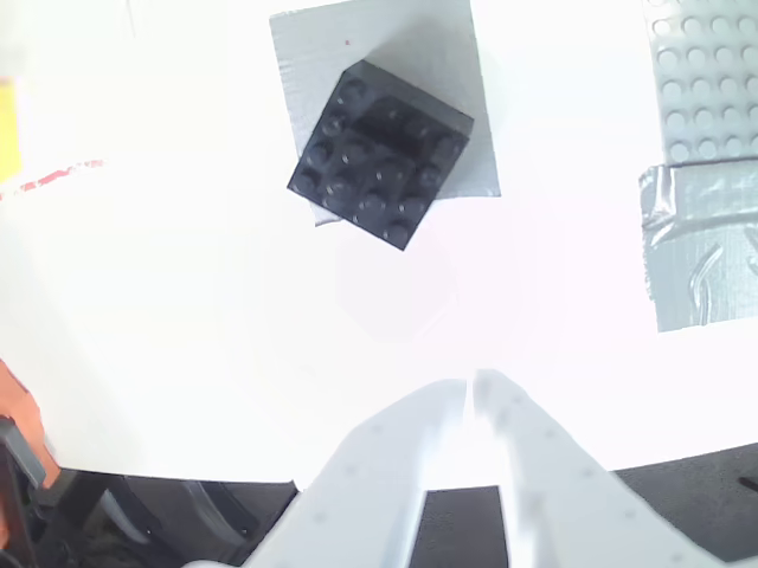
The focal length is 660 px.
**Judging by the image, how wide do you think the black Lego brick is? Answer in m.**
Approximately 0.032 m.

**Camera-to-black Lego brick range? Answer in m.**
Approximately 0.143 m.

